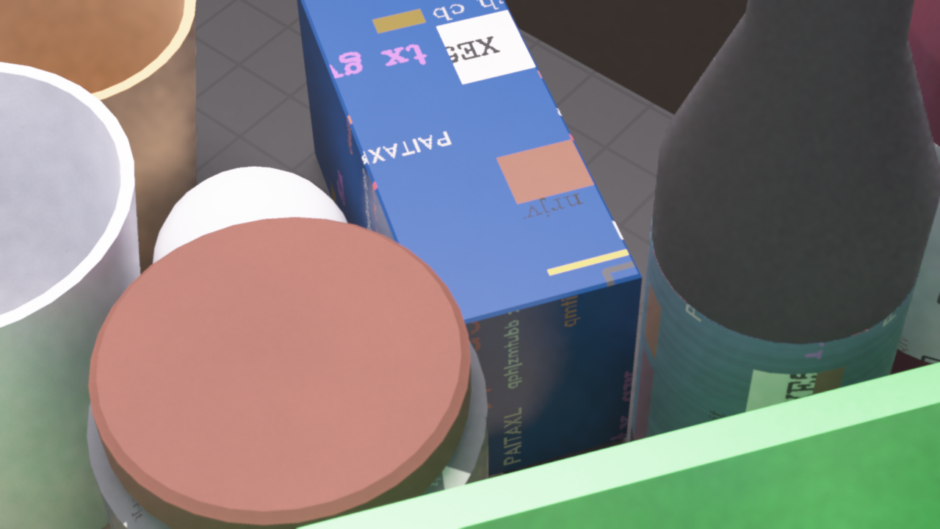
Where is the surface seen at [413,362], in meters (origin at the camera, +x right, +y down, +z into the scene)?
(-0.012, 0.021, 0.379)

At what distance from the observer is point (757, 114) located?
346 mm

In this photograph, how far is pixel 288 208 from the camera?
482mm

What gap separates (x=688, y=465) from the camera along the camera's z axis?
13.84 inches

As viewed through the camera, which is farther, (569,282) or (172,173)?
(172,173)

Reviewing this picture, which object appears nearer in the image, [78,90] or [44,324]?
[44,324]

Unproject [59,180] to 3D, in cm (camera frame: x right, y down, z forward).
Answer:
(-10.7, -2.2, 45.8)

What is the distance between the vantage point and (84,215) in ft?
1.517

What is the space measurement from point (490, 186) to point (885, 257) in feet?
0.429

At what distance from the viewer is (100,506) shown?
47.4 centimetres

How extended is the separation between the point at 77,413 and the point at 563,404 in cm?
12.9

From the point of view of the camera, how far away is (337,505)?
35.8 cm

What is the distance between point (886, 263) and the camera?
36.2 cm

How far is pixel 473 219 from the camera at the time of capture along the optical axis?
45.5cm

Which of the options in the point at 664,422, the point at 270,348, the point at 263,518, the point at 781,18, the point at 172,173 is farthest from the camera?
the point at 172,173

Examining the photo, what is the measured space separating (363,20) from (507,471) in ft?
0.440

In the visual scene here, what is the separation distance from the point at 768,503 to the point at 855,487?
2.1 cm
